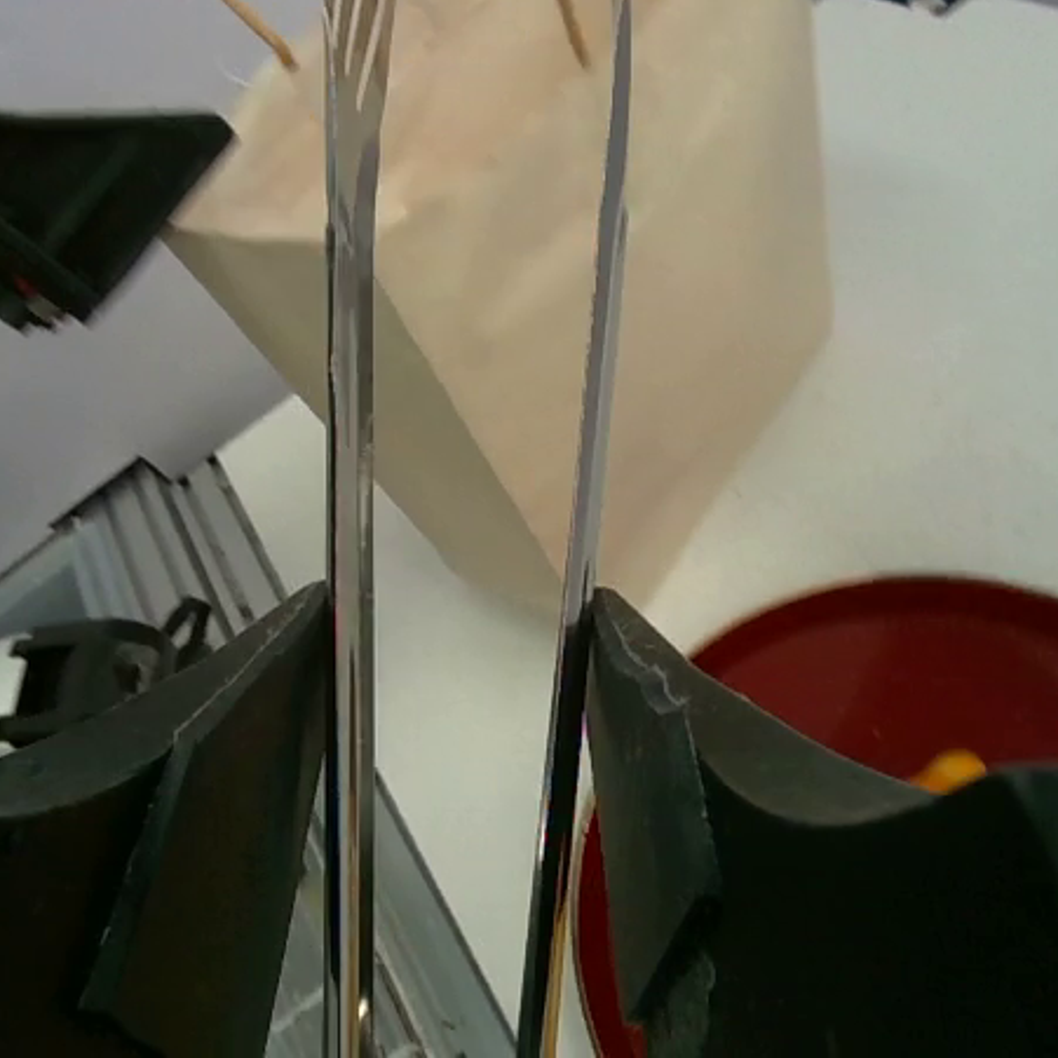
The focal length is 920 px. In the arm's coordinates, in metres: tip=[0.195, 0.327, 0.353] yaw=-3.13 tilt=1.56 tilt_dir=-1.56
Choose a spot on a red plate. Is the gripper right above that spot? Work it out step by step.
Red plate: at (897, 669)
Spot straight below the gripper: (778, 997)
Offset right in the image ≈ 0.084 m
Offset up in the image ≈ 0.137 m
Image right, in the arm's axes = (cos(yaw), sin(yaw)) = (cos(-3.13), sin(-3.13)) = (-1.000, -0.012)
Image up, in the arm's axes = (-sin(yaw), cos(yaw)) = (0.012, -1.000)
Move = offset right · image right + offset up · image up = 0.084 · (-1.000, -0.012) + 0.137 · (0.012, -1.000) = (-0.082, -0.138) m
Goal = tip + move = (0.195, 0.327) + (-0.082, -0.138) = (0.113, 0.189) m
Length of the move = √((-0.082)² + (-0.138)²) = 0.161 m
Lined up (within 0.02 m)? 0.161 ≥ 0.02, so no
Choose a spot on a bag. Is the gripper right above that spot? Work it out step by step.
Bag: at (493, 120)
Spot straight below the gripper: (778, 997)
Offset right in the image ≈ -0.007 m
Offset up in the image ≈ 0.204 m
Image right, in the arm's axes = (cos(yaw), sin(yaw)) = (cos(-3.13), sin(-3.13)) = (-1.000, -0.012)
Image up, in the arm's axes = (-sin(yaw), cos(yaw)) = (0.012, -1.000)
Move = offset right · image right + offset up · image up = -0.007 · (-1.000, -0.012) + 0.204 · (0.012, -1.000) = (0.009, -0.204) m
Goal = tip + move = (0.195, 0.327) + (0.009, -0.204) = (0.204, 0.123) m
Length of the move = √(0.009² + (-0.204)²) = 0.204 m
Lined up (within 0.02 m)? 0.204 ≥ 0.02, so no
